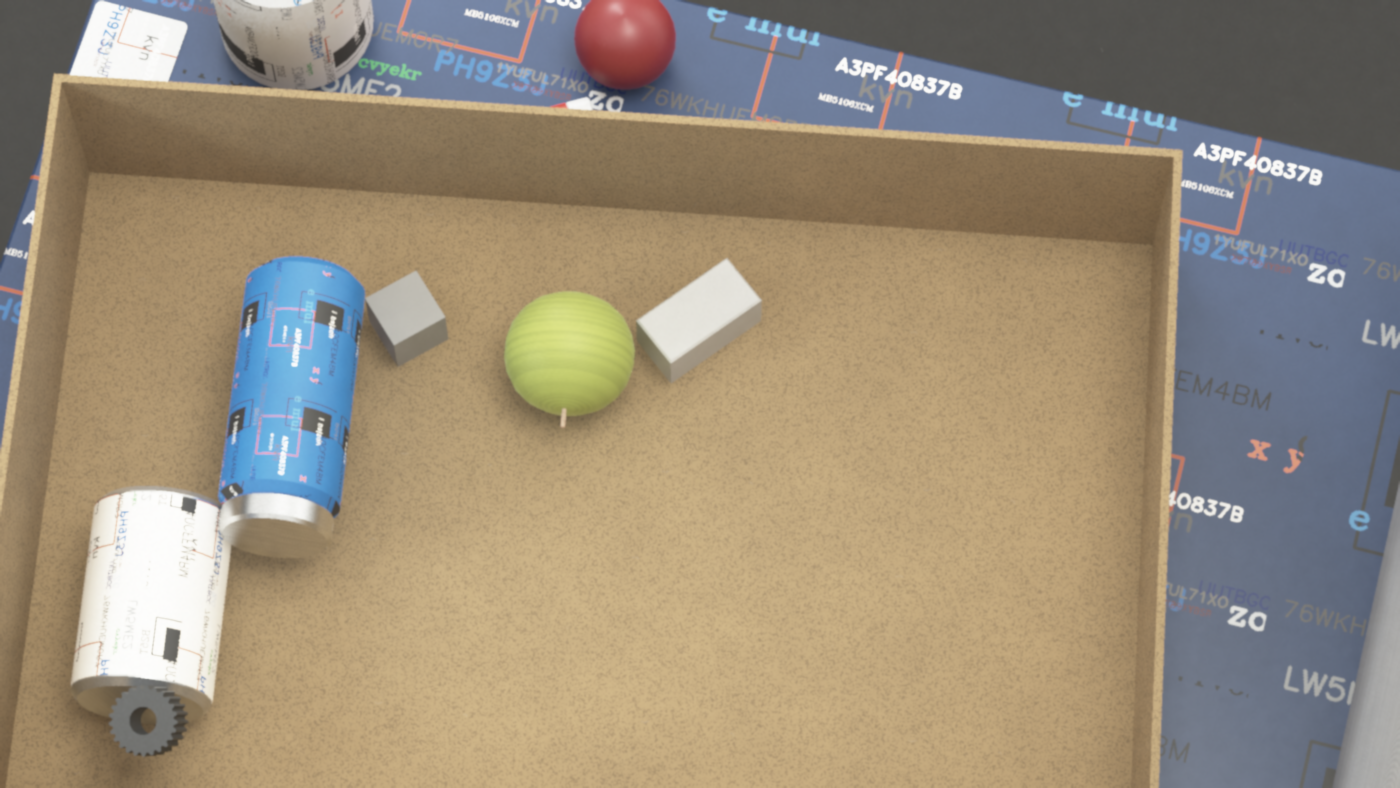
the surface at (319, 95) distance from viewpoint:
7.7 feet.
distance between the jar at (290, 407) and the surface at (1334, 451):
1.9 feet.
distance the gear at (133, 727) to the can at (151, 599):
0.2 feet.
